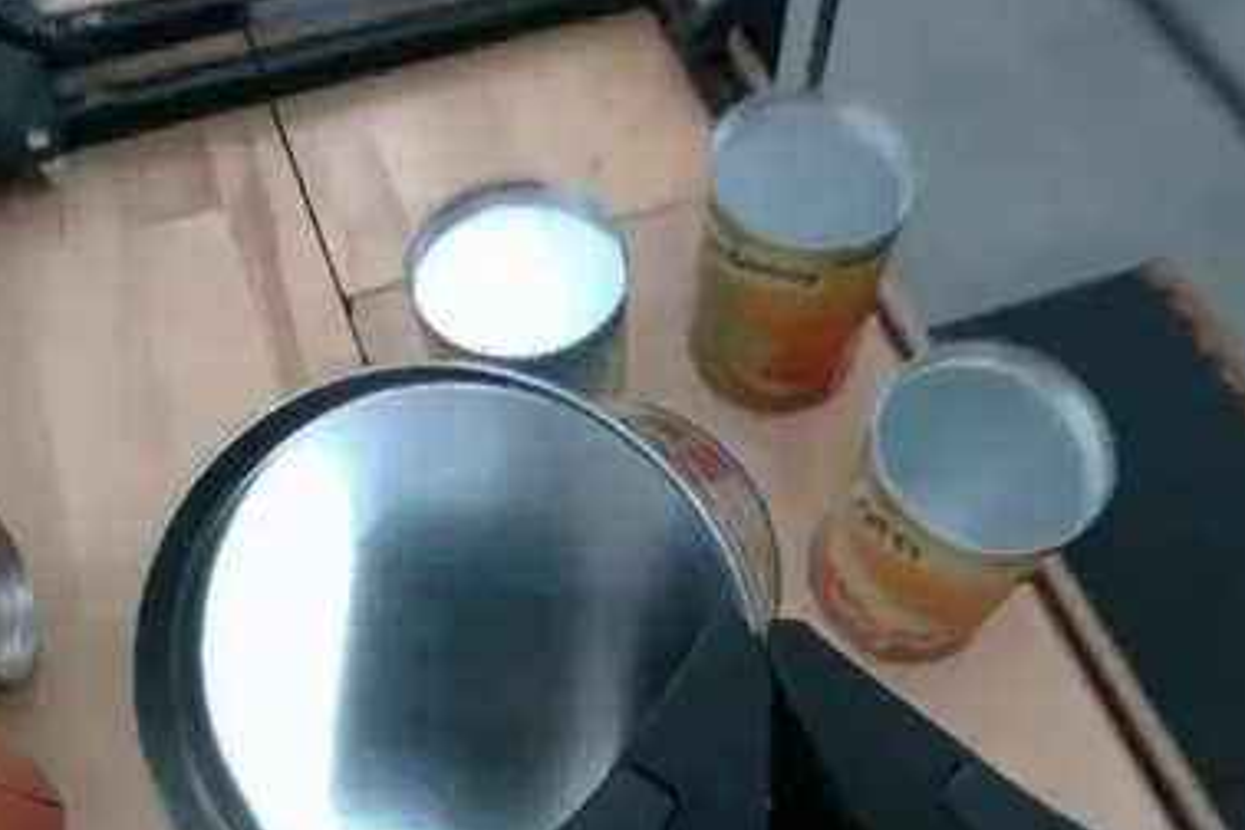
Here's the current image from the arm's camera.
How wide is the orange can at (x=808, y=156) where the fingers would close on it? (in centimeters) Round it. Return JSON.
=> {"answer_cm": 6}
Determine the length of the orange can at (x=808, y=156). (in centimeters) Round it. Return JSON.
=> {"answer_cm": 11}
i need the depth for the orange can at (x=808, y=156)
(in centimeters) Round it. Return JSON.
=> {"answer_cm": 34}
